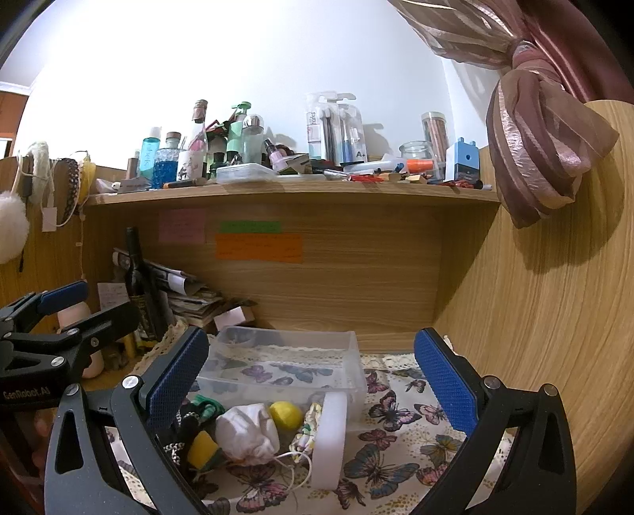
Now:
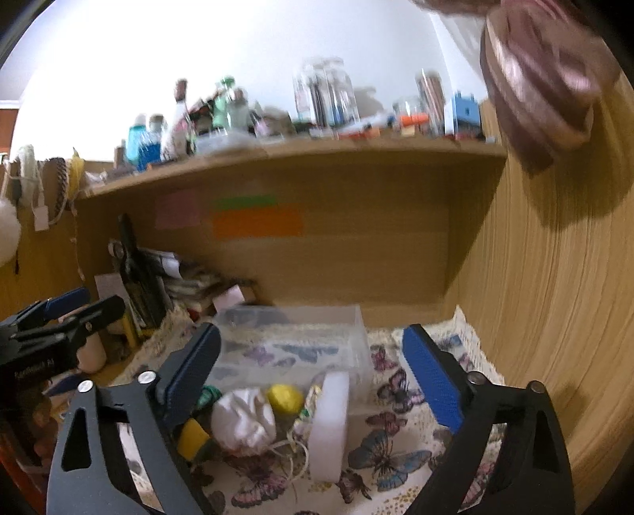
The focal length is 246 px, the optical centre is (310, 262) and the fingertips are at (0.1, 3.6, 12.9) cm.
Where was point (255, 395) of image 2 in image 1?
[259, 411]
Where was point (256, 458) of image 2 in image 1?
[259, 467]
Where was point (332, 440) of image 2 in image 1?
[333, 452]
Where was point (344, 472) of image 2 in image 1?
[341, 481]
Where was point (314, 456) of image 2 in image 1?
[316, 466]
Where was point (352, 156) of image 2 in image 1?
[360, 196]
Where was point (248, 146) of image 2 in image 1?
[266, 180]
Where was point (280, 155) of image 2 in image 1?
[295, 190]
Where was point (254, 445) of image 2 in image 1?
[260, 455]
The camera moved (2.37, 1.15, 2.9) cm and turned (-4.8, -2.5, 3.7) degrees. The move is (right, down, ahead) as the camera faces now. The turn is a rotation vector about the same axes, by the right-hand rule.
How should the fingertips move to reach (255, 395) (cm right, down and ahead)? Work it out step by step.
Same point in image 1: (259, 411)
Lens distortion: large, but it mostly cancels out here
Without the rotation = (259, 411) rotated by (4.8, 2.5, -3.7) degrees = (281, 386)
Parallax in x = 281 − 255 = 26 px
Pixels from centre = 281 − 310 = -29 px
Depth = (focal length × move right − pixels from centre × move ahead) ÷ parallax = (246 × 2.37 − (-29) × 2.9) ÷ 26 = (583.02 − (-84.1)) ÷ 26 = 667.12 ÷ 26 = 25.7 cm
Right of the camera ≈ -6.6 cm
Down from the camera ≈ 15.9 cm
Offset = (right, down, depth) − fingertips = (-6.6, 15.9, 25.7) − (0.1, 3.6, 12.9) = (-6.7, 12.3, 12.8) cm
Between the fingers? no
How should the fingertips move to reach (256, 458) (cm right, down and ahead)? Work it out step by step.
Same point in image 1: (259, 467)
Lens distortion: too large to triangulate
Estimated depth ≈ 21.4 cm
Right of the camera ≈ -6.3 cm
Down from the camera ≈ 22.8 cm
Offset = (right, down, depth) − fingertips = (-6.3, 22.8, 21.4) − (0.1, 3.6, 12.9) = (-6.4, 19.2, 8.5) cm
Between the fingers? no
